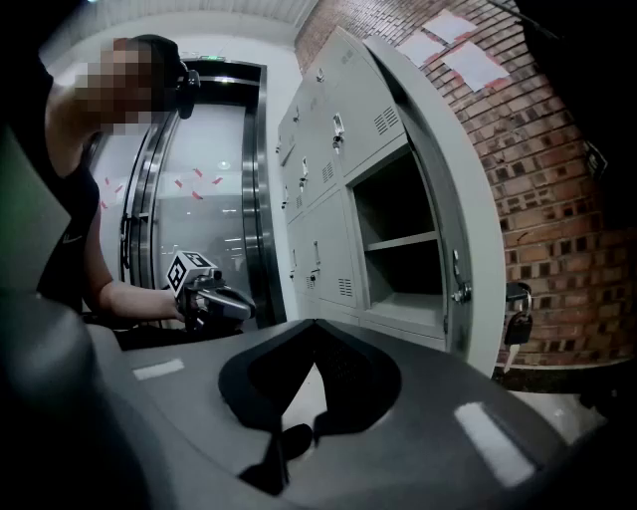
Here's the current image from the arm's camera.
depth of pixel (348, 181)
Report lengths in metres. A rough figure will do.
Roughly 0.46 metres.
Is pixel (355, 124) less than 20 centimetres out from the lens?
No
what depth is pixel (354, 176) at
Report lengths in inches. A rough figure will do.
Approximately 17 inches.
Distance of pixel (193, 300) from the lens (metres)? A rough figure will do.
Its depth is about 0.21 metres.
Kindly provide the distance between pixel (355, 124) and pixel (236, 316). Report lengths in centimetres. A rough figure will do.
roughly 61 centimetres
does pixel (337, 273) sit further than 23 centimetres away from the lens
Yes
